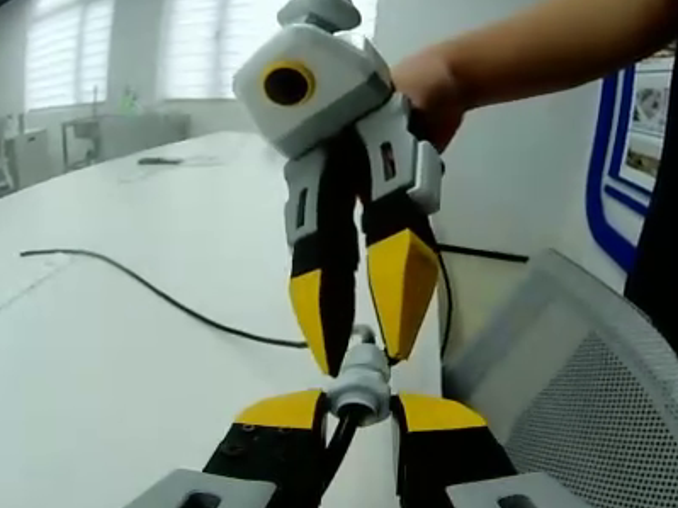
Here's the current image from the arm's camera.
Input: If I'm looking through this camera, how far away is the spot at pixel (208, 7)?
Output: About 225.6 cm.
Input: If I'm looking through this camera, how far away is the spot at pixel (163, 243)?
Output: About 58.6 cm.
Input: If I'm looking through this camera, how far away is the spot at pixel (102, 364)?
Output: About 31.0 cm.
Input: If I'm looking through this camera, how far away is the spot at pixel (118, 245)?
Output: About 55.8 cm.
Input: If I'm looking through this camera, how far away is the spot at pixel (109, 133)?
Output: About 137.3 cm.
